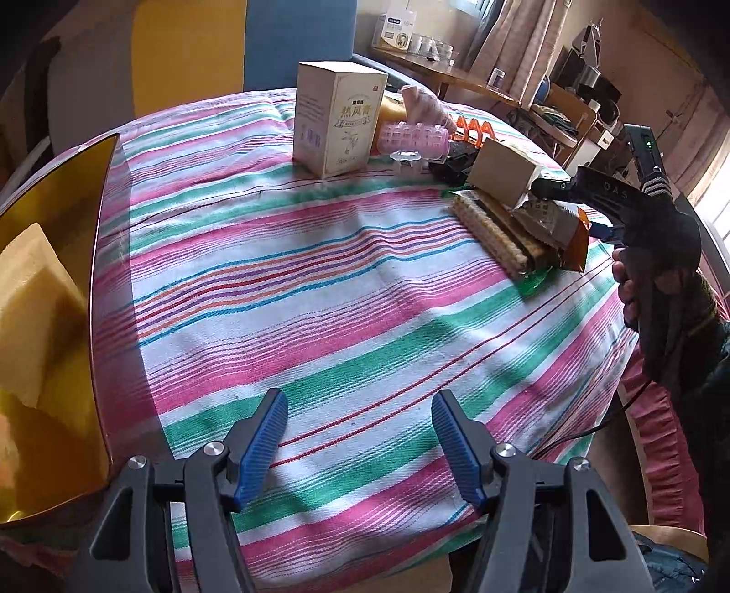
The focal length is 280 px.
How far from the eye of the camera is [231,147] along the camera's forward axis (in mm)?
218

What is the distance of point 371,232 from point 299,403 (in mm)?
118

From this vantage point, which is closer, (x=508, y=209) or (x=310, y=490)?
(x=310, y=490)

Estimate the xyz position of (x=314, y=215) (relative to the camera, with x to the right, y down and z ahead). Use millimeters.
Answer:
(-31, -71, 183)

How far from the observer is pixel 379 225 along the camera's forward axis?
0.189 metres

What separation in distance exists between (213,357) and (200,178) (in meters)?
0.165

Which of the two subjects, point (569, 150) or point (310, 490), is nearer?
point (310, 490)

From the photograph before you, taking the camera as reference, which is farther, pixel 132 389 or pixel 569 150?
pixel 569 150

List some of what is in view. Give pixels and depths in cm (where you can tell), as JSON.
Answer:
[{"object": "gold tray", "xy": [68, 205]}, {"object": "wafer pack", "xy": [502, 232], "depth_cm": 19.6}, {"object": "striped cloth", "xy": [319, 297], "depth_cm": 15.0}, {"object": "upright cream box", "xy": [337, 119], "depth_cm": 16.5}, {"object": "yellow sponge", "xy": [27, 310]}, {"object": "pink hair roller", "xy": [413, 138], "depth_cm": 21.1}]

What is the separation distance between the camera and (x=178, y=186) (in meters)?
0.180

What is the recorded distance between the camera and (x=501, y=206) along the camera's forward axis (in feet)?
0.694

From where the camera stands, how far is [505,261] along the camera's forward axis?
0.628 feet

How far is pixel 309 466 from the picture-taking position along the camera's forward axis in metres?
0.106

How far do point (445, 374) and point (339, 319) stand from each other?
0.062 metres

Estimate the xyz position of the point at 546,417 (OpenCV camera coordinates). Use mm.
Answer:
(118, 62, 141)

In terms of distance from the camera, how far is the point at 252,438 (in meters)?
0.080

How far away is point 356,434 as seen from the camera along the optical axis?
0.384 ft

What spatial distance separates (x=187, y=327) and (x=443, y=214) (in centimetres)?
20.2
